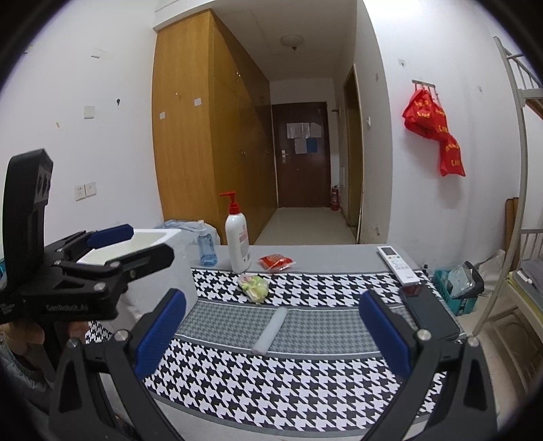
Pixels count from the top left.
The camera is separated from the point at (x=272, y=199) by 12.1 feet.
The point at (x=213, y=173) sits 5.0 feet from the camera.
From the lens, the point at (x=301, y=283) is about 1.5 feet away.
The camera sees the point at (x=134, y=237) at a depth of 1.3 feet.
